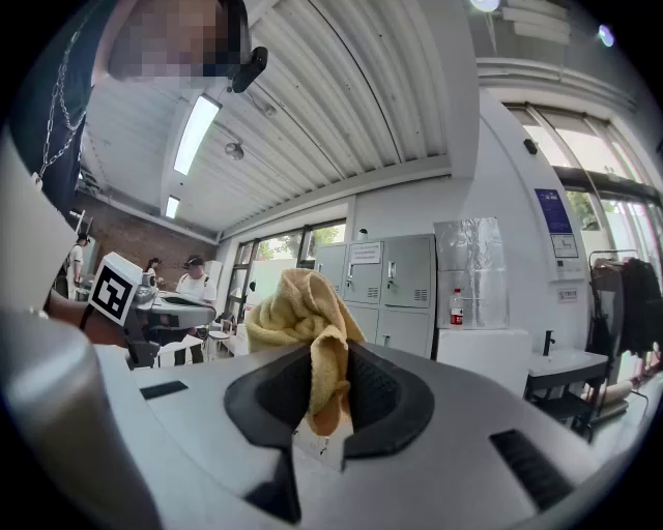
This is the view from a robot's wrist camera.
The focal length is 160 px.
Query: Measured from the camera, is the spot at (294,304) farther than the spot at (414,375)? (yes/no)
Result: Yes
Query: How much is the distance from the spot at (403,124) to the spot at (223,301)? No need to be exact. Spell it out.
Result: Five hundred centimetres
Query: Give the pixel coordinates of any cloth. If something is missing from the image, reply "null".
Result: (301,312)
